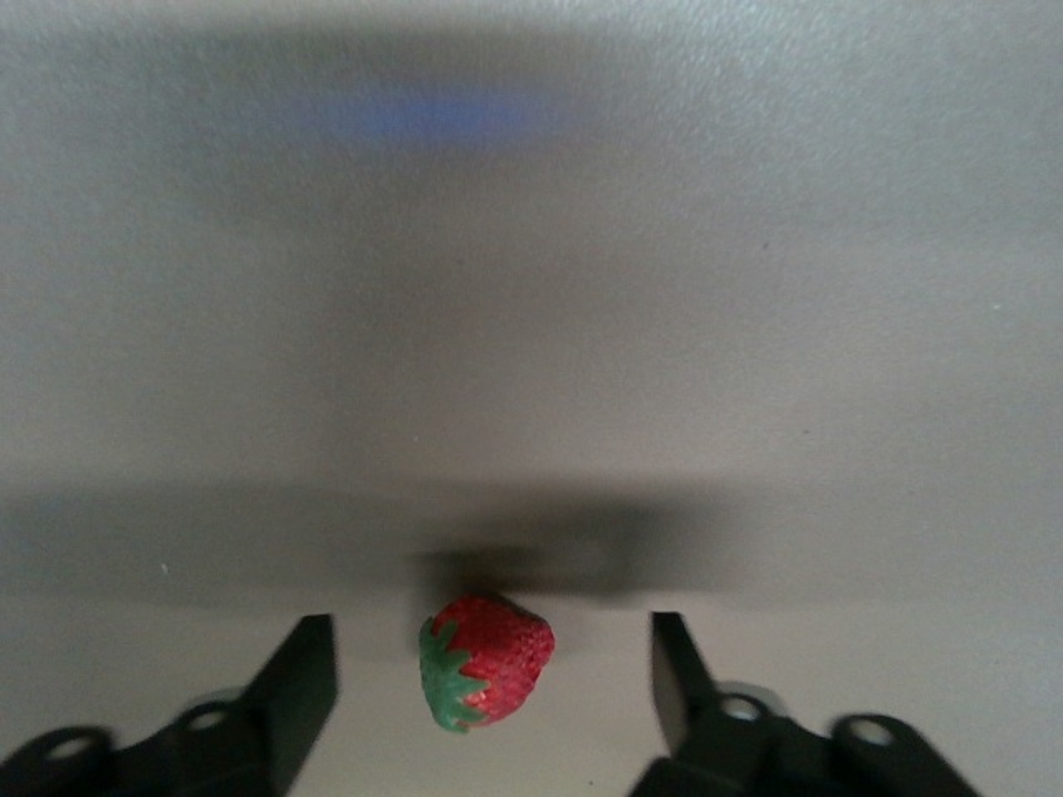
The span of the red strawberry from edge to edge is 3.5 centimeters.
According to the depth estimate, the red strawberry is 15.8 centimeters from the camera.
